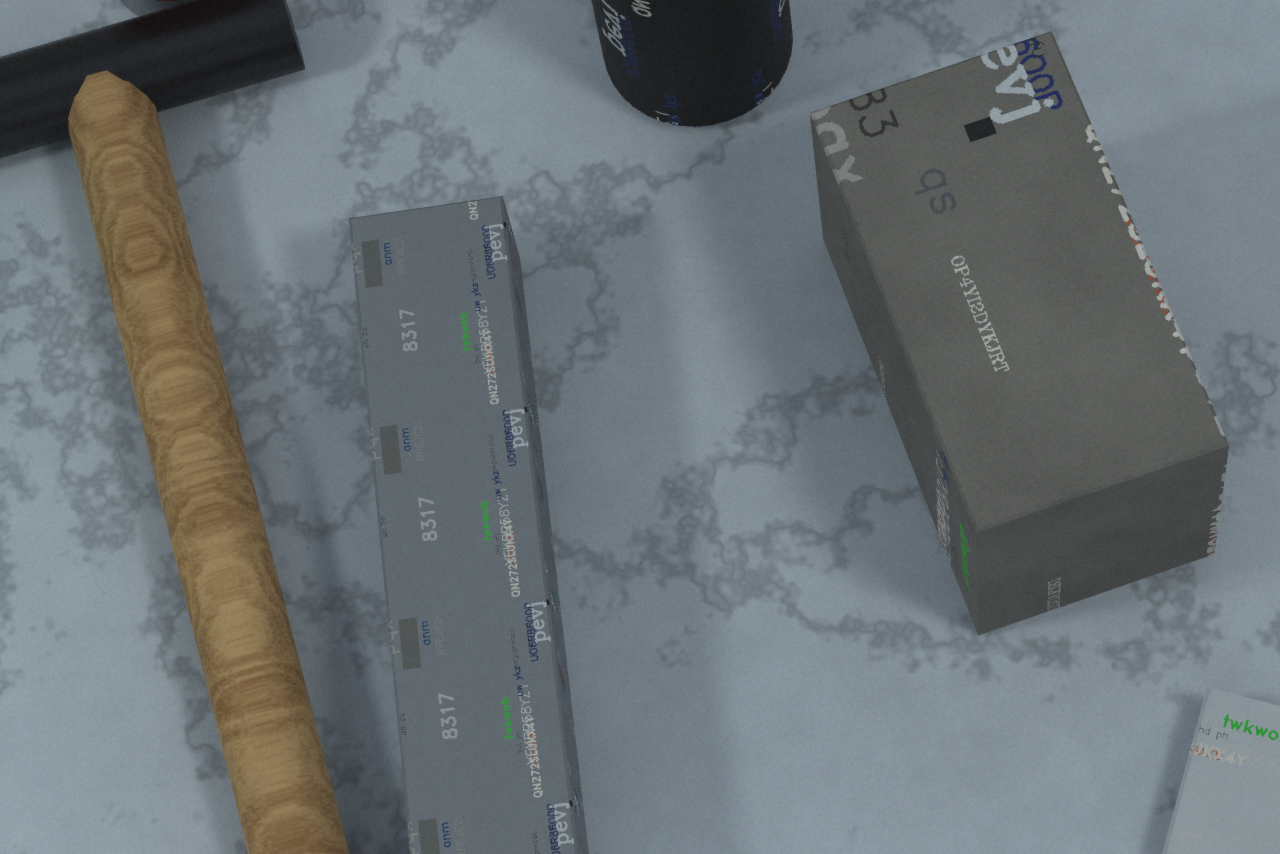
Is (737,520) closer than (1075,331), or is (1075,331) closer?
(1075,331)

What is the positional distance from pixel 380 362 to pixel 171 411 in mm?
60

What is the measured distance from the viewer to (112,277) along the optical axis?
105.2cm

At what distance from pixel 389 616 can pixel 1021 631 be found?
0.542 feet

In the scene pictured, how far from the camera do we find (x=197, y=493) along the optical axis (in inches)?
40.17

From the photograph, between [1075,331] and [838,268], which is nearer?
[1075,331]

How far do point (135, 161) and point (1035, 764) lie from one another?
294 millimetres

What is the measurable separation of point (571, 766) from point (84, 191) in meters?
0.22

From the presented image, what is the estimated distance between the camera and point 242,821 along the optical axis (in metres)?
0.99

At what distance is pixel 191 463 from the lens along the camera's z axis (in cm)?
102.4

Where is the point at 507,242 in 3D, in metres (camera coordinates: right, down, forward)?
(-0.035, -0.049, 1.024)

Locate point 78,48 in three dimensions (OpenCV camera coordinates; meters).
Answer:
(-0.155, -0.105, 1.074)

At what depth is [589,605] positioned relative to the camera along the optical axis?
3.366 ft

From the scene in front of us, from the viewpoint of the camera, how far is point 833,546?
102.6 cm

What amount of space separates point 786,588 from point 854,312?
3.09 inches

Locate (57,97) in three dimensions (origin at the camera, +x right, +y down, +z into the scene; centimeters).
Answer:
(-16.1, -9.1, 107.1)

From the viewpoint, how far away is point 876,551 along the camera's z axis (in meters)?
1.02

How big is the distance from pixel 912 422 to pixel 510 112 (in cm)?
16.2

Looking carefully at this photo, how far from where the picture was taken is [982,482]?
94.7cm

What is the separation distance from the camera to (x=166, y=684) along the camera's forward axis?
1028 millimetres

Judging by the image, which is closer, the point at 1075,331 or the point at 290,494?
the point at 1075,331
